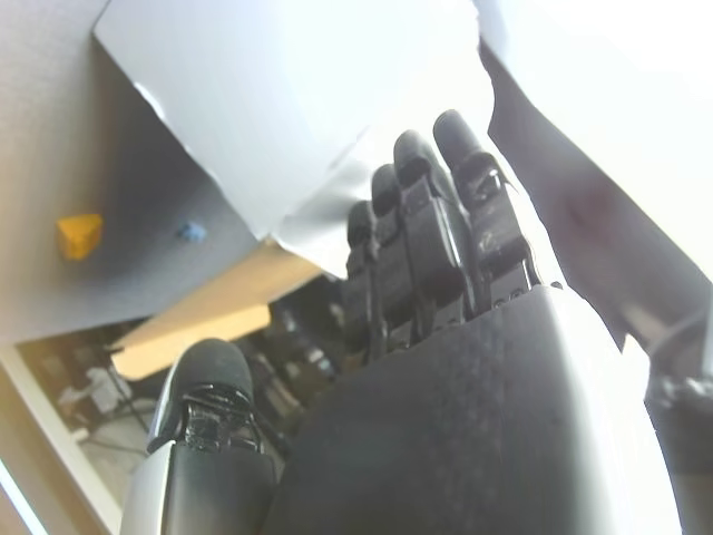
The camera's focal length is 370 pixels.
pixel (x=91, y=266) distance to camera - 36.9 centimeters
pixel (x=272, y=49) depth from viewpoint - 17.0 centimeters
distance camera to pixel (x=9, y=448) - 47.9 centimeters
